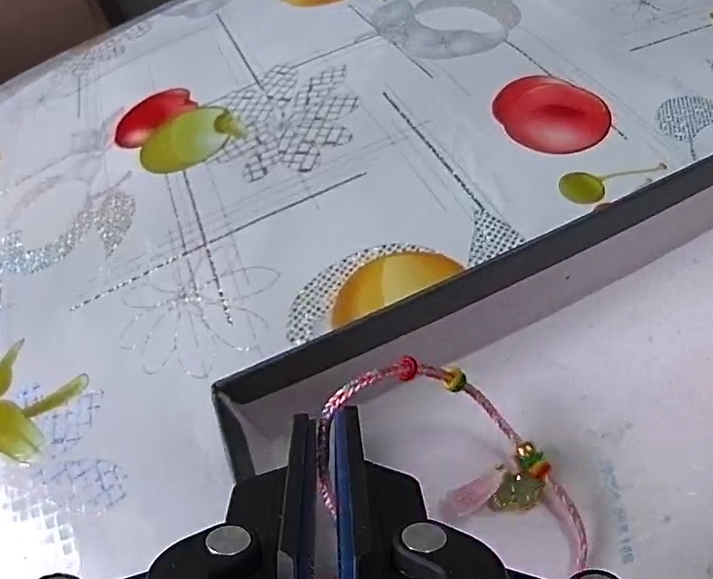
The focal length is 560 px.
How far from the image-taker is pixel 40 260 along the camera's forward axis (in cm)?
24.6

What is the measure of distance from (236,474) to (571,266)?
0.369 ft

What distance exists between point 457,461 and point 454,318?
0.041 m

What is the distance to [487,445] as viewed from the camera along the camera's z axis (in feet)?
0.512

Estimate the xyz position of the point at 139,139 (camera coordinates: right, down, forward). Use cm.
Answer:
(-12.0, -8.4, 28.6)

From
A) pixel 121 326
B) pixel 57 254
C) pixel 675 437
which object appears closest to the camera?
pixel 675 437

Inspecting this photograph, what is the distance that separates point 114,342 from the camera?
0.208 metres

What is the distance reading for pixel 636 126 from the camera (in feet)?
0.736

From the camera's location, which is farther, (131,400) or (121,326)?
(121,326)

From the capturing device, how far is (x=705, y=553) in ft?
0.403

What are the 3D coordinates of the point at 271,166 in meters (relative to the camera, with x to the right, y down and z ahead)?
(-0.038, -0.056, 0.250)

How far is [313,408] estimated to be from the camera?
16.1cm

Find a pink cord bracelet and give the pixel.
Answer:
(482, 418)

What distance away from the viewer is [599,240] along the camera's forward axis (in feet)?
0.517

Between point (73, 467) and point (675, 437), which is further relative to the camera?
point (73, 467)

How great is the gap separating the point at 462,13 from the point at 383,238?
18.1cm

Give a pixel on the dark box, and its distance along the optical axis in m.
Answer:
(519, 283), 0.157 m

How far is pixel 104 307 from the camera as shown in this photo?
0.220 metres

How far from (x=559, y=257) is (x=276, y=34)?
9.96 inches
